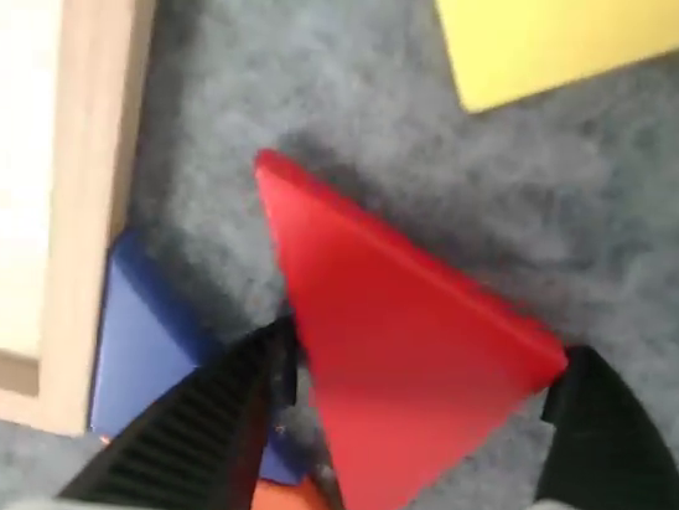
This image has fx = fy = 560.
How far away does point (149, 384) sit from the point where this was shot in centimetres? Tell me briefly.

It's about 11.3cm away.

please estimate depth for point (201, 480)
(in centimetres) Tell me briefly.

Roughly 8.3cm from the viewpoint.

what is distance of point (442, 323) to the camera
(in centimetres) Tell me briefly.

Estimated at 9.9cm.

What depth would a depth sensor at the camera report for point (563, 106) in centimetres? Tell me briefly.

About 9.0cm from the camera.

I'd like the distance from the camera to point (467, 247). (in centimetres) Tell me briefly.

Around 10.4cm.

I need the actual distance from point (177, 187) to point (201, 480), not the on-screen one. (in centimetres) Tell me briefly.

Best guess: 5.0cm.

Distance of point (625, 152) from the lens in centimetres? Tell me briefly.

Roughly 9.3cm.

